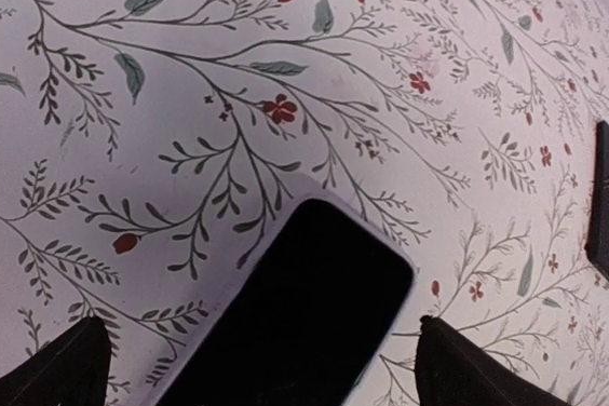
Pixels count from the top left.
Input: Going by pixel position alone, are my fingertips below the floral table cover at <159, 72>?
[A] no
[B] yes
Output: [B]
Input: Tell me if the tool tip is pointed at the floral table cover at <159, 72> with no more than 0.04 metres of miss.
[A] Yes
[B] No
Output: [B]
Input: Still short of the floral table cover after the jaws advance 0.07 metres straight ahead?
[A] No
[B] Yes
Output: [B]
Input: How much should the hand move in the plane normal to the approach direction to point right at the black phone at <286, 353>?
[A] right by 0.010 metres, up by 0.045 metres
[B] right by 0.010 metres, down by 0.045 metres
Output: [B]
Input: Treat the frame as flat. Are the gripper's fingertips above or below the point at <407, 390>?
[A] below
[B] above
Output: [B]
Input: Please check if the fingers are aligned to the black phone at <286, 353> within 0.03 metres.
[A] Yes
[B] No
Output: [B]
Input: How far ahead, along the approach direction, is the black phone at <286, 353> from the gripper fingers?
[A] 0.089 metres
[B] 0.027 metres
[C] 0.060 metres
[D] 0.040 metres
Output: [B]
